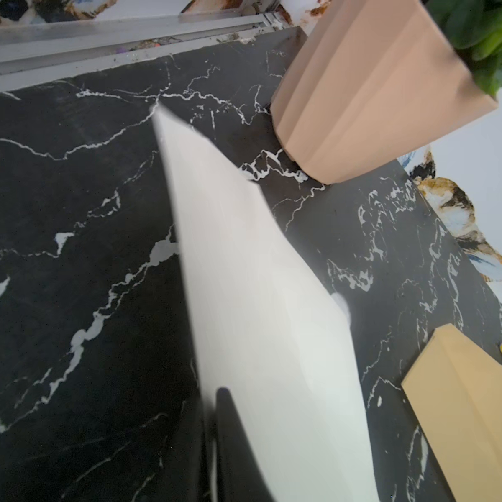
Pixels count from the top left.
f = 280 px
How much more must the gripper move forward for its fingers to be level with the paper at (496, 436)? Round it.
Approx. 10 centimetres.

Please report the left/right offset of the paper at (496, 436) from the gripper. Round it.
27 centimetres to the right.

